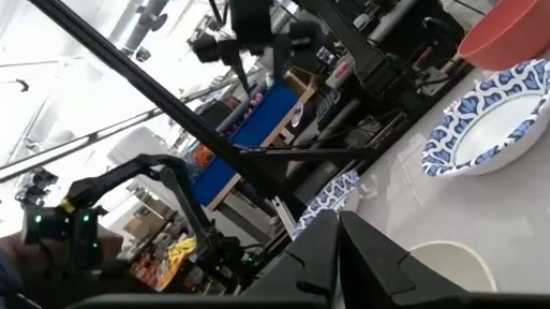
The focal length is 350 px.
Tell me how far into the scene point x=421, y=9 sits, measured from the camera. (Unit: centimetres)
approximately 143 centimetres
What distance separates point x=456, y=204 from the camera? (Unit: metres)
approximately 0.41 metres
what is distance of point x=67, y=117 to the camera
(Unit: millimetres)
approximately 4816 millimetres
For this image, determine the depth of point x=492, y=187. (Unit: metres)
approximately 0.38 metres
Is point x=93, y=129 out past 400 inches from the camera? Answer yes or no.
no
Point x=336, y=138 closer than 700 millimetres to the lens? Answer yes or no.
no
